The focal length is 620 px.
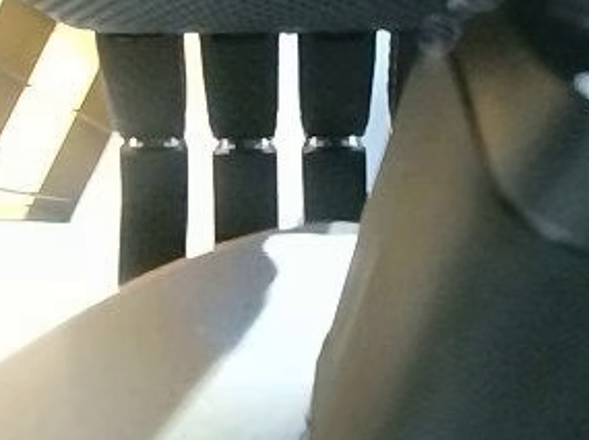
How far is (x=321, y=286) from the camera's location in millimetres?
101

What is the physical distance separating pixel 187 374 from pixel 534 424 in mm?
49

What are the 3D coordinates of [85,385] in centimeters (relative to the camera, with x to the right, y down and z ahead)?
(-3.0, 2.3, 9.0)

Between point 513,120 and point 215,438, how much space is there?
0.194 ft

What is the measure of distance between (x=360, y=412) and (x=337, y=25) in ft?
0.157

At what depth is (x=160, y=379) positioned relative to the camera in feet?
0.297

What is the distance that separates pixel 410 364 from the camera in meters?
0.063

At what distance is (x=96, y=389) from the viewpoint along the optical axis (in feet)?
0.294

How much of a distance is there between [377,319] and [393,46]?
0.116 feet

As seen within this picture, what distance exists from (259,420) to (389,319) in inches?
1.31

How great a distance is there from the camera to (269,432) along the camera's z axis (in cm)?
8.9

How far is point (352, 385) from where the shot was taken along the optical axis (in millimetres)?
71

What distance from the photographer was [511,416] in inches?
2.40

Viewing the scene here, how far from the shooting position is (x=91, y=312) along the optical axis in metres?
0.098

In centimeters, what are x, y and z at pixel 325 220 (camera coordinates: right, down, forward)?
(0.7, 0.0, 14.3)

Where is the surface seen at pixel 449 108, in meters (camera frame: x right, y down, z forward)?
(0.014, -0.010, 0.057)

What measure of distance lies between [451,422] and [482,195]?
2.4cm

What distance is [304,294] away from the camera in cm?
10.0
